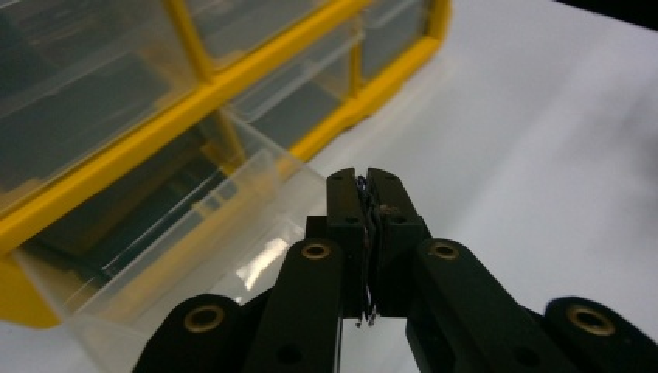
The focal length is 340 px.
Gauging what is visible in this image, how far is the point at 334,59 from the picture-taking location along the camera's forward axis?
0.253 m

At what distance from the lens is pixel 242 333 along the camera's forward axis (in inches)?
2.38

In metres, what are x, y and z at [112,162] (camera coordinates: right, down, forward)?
(-0.103, -0.012, 0.160)

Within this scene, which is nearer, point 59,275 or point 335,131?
point 59,275

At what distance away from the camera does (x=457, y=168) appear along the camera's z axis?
0.945ft

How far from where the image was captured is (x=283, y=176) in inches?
7.81

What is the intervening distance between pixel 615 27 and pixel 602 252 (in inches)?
11.45

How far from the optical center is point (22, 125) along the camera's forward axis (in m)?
0.131

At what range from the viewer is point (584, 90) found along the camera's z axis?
1.081 feet

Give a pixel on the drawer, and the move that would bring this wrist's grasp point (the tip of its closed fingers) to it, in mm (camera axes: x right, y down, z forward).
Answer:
[187,233], offset (-82, 17, 59)

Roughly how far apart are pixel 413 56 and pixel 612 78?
0.664 feet

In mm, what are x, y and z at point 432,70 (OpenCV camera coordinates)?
(109, -122, 354)

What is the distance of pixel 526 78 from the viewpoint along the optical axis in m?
0.342

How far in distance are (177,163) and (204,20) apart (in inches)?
5.34

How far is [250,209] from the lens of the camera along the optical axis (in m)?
0.212

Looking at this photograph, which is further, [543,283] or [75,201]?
[543,283]

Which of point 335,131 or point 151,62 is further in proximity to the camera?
point 335,131

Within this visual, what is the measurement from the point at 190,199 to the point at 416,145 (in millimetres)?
196
